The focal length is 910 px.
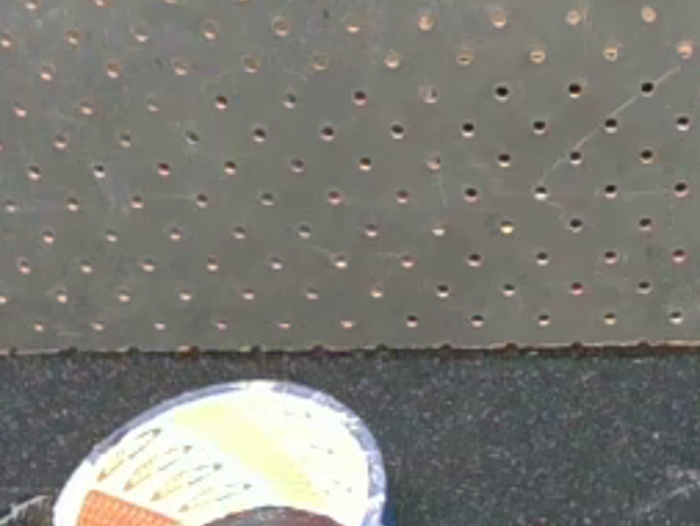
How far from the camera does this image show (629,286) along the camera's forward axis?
337 millimetres

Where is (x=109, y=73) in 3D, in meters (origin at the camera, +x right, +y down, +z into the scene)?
(-0.086, -0.070, 0.345)

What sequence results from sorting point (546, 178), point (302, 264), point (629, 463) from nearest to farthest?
point (629, 463), point (546, 178), point (302, 264)

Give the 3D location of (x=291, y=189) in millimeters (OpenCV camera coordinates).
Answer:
(-21, -28, 349)

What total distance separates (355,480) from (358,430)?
0.047 feet

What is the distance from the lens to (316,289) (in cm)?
36.4

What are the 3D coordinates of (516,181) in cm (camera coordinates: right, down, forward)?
(6.2, -3.0, 32.9)

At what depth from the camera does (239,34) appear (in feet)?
1.077

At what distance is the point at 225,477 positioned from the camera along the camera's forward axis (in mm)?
296

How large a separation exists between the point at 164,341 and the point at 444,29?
174mm

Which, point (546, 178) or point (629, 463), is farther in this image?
point (546, 178)

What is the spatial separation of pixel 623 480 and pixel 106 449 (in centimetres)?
16.2

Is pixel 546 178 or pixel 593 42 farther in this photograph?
pixel 546 178

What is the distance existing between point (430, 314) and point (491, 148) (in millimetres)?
73

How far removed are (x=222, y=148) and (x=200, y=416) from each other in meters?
0.115

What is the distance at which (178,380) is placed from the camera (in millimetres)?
375

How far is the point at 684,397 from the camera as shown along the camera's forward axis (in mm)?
323

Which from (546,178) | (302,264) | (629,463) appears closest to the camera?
(629,463)

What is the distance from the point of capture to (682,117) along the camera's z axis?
307 millimetres

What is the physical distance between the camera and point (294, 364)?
1.223 ft

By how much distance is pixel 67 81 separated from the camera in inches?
13.76

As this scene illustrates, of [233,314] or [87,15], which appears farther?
[233,314]

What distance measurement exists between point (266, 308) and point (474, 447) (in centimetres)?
10.4
